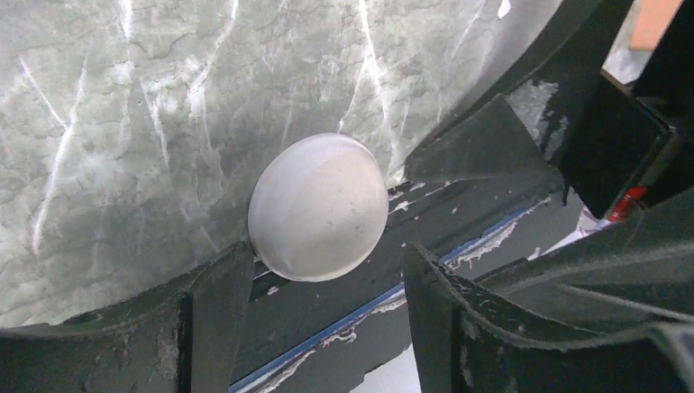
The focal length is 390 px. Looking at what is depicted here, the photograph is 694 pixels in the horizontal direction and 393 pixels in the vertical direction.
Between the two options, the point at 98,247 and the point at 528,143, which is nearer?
the point at 98,247

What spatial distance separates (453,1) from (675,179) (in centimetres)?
11.4

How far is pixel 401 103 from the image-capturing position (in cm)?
17.3

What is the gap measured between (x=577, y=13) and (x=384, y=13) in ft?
0.245

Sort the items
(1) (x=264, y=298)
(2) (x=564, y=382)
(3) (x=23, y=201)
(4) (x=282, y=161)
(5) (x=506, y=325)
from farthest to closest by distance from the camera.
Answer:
(1) (x=264, y=298) > (4) (x=282, y=161) > (3) (x=23, y=201) > (5) (x=506, y=325) > (2) (x=564, y=382)

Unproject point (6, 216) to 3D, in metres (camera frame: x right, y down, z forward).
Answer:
(-0.090, 0.005, 0.100)

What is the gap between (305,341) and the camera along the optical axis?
0.188m

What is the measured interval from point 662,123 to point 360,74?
113 millimetres

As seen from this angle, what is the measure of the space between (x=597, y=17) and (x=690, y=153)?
0.061 meters

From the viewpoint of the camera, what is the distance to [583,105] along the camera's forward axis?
173 millimetres

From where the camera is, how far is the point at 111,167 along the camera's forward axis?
0.366 feet

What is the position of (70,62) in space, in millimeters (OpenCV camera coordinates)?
(-70, -34, 97)

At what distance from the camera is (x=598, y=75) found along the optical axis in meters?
0.164

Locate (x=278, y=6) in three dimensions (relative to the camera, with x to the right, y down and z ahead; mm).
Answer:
(-22, -61, 125)

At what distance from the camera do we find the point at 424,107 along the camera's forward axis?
0.183 m

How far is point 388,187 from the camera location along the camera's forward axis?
0.187 m

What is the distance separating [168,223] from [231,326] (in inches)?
1.57

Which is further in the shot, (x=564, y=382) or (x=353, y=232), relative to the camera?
(x=353, y=232)

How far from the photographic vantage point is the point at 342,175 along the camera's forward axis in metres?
0.143

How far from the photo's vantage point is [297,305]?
0.584 ft

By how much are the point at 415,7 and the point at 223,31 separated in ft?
0.268

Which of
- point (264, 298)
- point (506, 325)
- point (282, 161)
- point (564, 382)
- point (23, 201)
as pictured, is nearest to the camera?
point (564, 382)

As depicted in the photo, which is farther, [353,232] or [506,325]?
[353,232]
